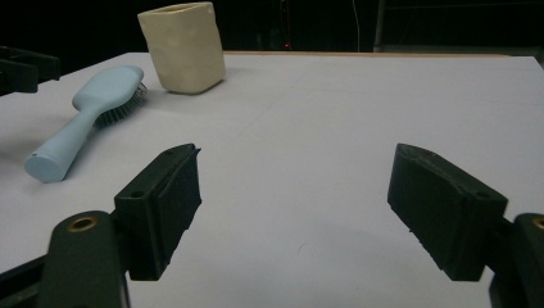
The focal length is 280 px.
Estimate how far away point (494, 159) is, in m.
0.207
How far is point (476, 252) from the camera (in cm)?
6.8
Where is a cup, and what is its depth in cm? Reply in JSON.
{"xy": [178, 26], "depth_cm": 33.8}
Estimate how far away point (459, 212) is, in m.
0.067
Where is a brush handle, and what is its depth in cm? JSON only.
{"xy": [48, 163], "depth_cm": 23.3}
